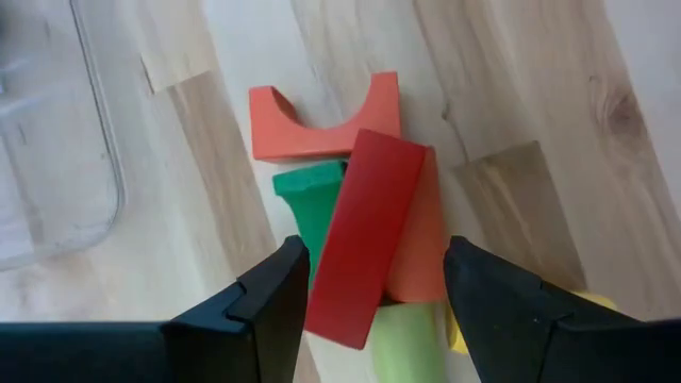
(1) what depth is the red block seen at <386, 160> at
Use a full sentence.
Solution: The z-distance from the camera to the red block seen at <386, 160> is 118 mm.
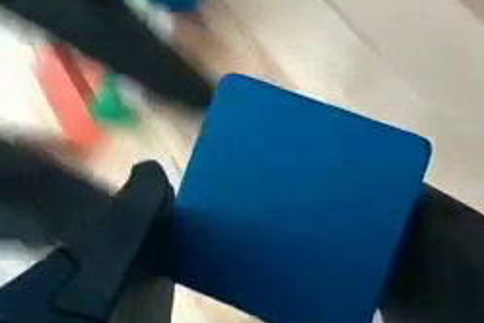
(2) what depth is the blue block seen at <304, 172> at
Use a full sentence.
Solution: The z-distance from the camera to the blue block seen at <304, 172> is 82 mm.
